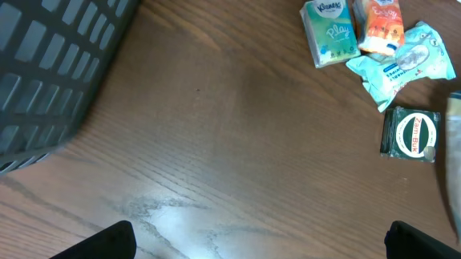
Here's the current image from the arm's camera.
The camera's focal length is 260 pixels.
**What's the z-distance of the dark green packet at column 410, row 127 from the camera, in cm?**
approx. 32.2 centimeters

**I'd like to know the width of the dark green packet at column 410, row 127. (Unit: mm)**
approx. 65 millimeters

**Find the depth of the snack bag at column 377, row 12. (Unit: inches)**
approx. 11.4 inches

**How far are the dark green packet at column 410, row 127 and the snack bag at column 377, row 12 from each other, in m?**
approx. 0.142 meters

